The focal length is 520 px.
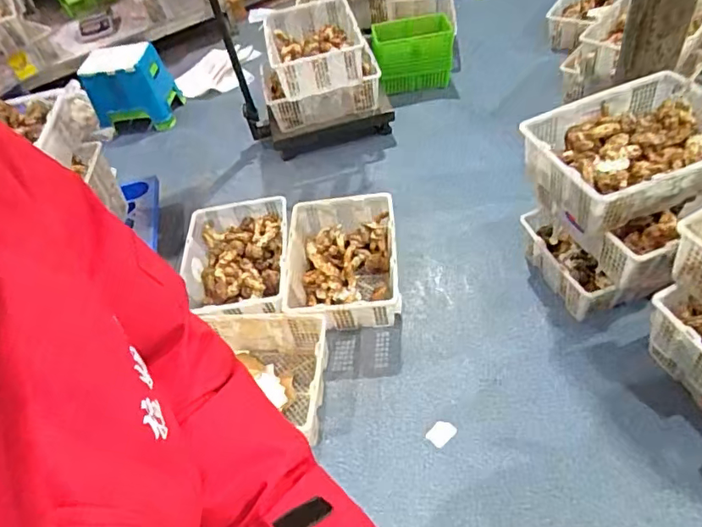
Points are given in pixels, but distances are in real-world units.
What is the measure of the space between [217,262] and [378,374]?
702 millimetres

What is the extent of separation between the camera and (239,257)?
184.2cm

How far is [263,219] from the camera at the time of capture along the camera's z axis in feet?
6.135

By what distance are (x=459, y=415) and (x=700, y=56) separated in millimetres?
1753

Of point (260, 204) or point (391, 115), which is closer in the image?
point (260, 204)

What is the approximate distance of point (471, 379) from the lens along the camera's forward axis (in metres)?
1.458

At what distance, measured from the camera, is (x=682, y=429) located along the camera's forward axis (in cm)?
128.2

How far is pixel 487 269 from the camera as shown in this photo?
1683mm

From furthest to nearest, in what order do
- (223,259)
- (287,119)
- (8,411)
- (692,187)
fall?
(287,119) → (223,259) → (692,187) → (8,411)

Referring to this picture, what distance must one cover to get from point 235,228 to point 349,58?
79.4cm

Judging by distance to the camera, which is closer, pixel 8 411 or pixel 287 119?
pixel 8 411

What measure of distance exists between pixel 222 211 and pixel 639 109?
1.365 m

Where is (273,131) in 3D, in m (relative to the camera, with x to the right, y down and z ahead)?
(-0.335, -0.565, 2.232)

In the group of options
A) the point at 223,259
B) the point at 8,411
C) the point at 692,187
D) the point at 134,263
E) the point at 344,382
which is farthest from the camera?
the point at 223,259

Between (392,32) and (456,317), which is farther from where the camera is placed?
(392,32)

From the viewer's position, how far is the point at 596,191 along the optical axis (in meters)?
1.188

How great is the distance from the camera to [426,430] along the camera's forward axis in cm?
137.7

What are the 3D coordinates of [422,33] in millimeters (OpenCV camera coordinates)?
(302, -977, 2212)

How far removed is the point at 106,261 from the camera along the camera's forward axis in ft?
0.983

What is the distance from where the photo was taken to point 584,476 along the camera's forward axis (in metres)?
1.239

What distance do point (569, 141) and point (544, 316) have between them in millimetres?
501

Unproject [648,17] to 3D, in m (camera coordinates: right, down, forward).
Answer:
(0.809, -0.670, 1.422)

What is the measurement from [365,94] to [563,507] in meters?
1.629
